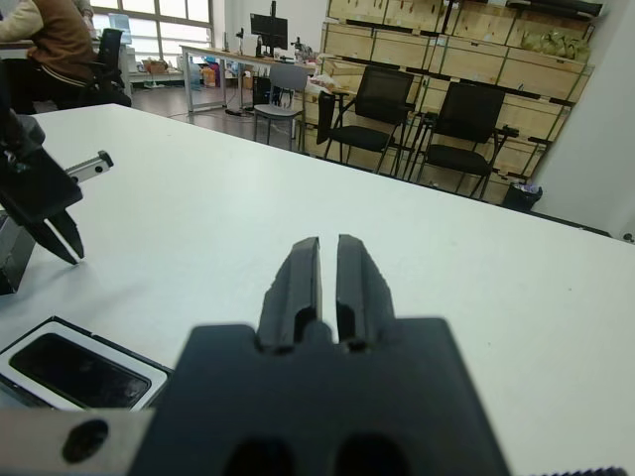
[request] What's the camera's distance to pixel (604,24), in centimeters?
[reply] 195.2
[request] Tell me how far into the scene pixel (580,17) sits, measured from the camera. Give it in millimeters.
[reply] 2061
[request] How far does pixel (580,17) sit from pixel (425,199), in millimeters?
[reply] 2801
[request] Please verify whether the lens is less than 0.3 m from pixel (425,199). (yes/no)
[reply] No
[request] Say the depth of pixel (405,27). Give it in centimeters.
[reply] 262.7
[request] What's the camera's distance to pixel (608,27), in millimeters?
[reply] 1904
